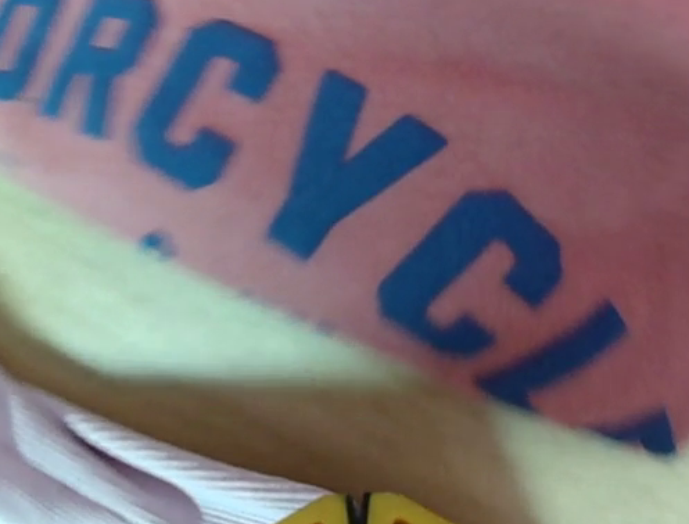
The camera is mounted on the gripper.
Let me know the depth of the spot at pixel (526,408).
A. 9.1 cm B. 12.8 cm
A
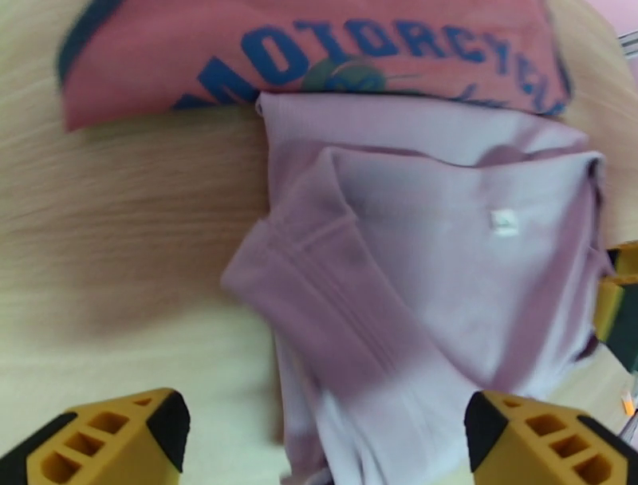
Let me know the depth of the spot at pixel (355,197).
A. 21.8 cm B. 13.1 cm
B
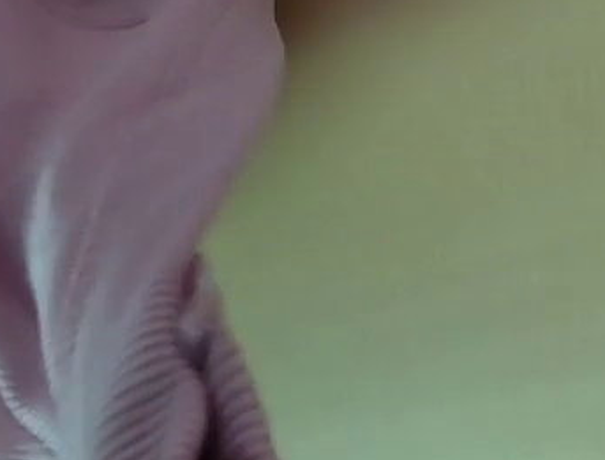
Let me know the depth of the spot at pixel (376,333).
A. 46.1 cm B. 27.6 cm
B
